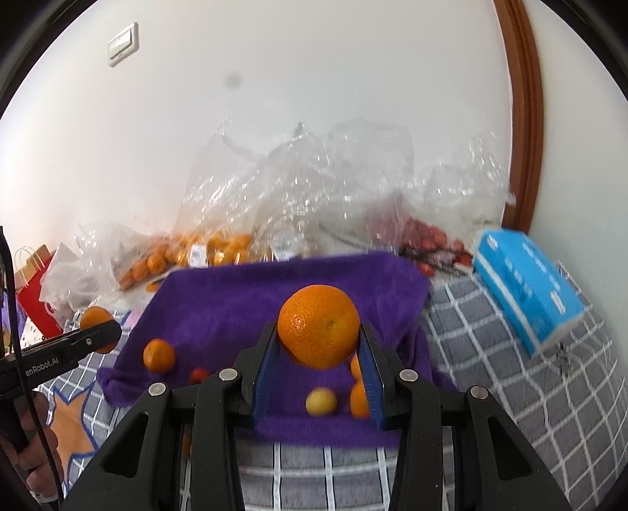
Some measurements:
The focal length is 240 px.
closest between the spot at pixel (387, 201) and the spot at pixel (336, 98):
spot at pixel (387, 201)
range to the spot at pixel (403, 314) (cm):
22.5
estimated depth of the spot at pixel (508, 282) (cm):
21.0
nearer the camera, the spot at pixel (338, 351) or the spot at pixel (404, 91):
spot at pixel (338, 351)
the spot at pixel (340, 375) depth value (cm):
20.7
